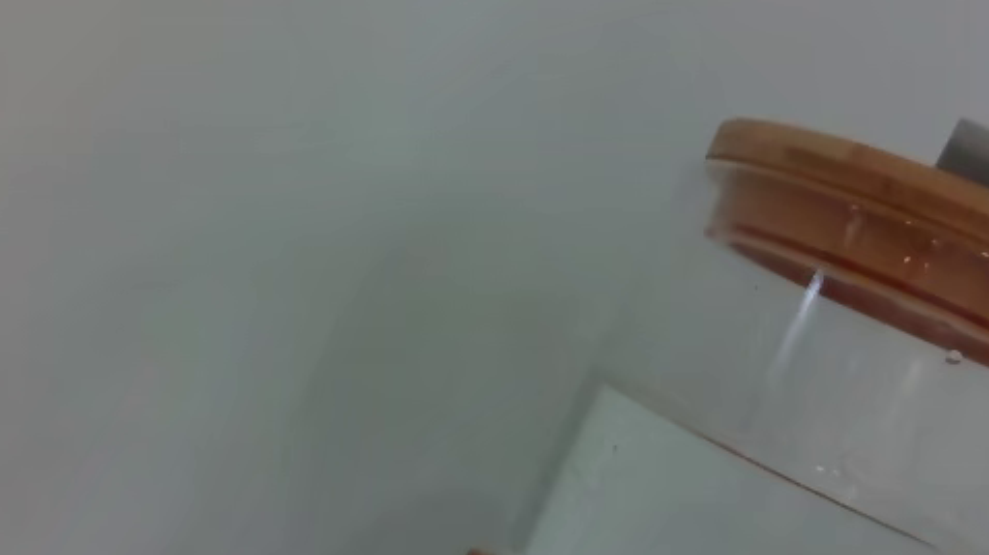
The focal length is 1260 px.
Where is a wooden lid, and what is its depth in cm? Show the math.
Position in the image: (903, 232)
Endpoints: (870, 315), (930, 167)
Size in the image = √((930 - 870)² + (315 - 167)²) = 160 px
Real size ≈ 4.1 cm
Depth = focal length · real size / size in the image = 1260 · 4.1 / 160 = 32.3 cm
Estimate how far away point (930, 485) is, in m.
0.345
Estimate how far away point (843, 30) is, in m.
0.534
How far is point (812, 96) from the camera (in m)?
0.535
